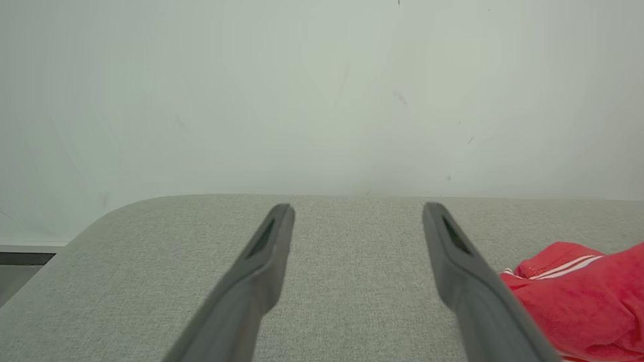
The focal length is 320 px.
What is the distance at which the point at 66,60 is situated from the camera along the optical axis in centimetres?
62.0

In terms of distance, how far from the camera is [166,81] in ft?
2.052

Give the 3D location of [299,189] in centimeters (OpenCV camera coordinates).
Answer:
(-4.6, 1.9, 71.1)

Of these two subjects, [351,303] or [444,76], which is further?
[444,76]

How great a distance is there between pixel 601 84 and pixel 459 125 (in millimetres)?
292

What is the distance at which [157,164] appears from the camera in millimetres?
700

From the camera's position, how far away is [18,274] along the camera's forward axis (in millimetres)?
803

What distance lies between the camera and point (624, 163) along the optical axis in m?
0.652

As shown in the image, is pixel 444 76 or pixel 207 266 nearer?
pixel 207 266

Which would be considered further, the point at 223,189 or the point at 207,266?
the point at 223,189

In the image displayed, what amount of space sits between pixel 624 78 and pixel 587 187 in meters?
0.246

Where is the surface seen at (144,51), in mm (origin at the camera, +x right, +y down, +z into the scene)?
(-319, -234, 605)

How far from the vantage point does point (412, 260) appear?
30.1 centimetres

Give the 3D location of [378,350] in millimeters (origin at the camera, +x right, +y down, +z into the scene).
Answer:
(41, 121, 221)

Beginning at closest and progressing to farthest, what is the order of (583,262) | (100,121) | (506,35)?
(583,262) → (506,35) → (100,121)

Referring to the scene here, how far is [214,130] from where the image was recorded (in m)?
0.661

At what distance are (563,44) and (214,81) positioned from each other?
2.164 ft

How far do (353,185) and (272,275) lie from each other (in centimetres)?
62.5

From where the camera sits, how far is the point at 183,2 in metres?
0.568

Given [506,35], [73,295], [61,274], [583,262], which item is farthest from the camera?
[506,35]

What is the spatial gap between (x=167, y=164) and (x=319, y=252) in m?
0.508

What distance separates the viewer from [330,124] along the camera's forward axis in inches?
25.39

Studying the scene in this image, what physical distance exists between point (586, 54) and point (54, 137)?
42.04 inches
